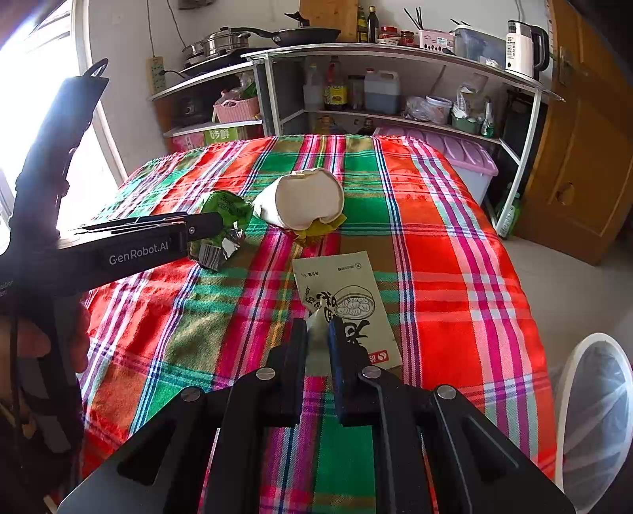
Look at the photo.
the white paper roll at pixel (301,202) to the paper packet at pixel (344,293) dist - 6.4 cm
the white paper roll at pixel (301,202) depth - 15.3 cm
the point at (194,206) distance to camera - 25.0 cm
the paper packet at pixel (344,293) camera distance - 14.9 cm
the yellow wrapper at pixel (321,227)/the point at (239,353) farther from lens - the yellow wrapper at pixel (321,227)
sensor-to-point at (361,402) distance - 6.7 cm
